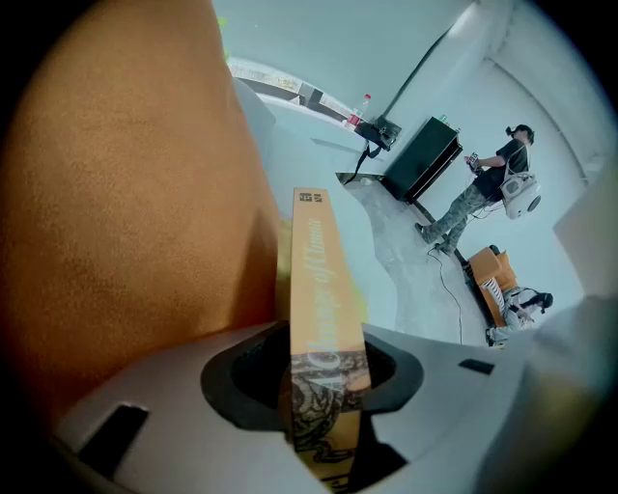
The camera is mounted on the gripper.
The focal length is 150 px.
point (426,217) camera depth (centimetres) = 189.8
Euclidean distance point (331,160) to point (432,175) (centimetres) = 154.2
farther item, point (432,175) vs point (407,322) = point (432,175)
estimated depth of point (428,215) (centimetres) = 188.4
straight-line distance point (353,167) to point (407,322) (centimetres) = 107.2
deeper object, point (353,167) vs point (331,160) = point (353,167)
